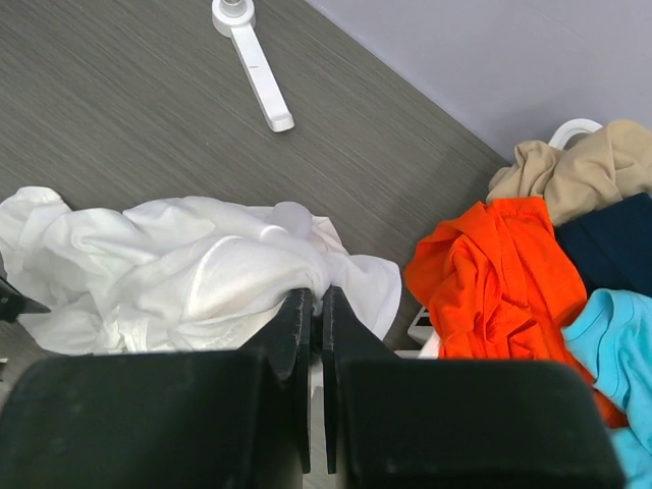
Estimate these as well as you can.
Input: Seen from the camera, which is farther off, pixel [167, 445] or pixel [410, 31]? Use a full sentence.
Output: From the camera's viewpoint, the farther of pixel [167, 445] and pixel [410, 31] is pixel [410, 31].
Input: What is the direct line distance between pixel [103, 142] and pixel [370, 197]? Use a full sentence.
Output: The distance of pixel [103, 142] from pixel [370, 197] is about 35.0cm.
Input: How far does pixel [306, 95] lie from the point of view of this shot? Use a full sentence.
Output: The scene depth at pixel [306, 95] is 55.9cm.
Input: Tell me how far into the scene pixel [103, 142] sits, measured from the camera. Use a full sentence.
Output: The estimated depth of pixel [103, 142] from the camera is 49.6cm.
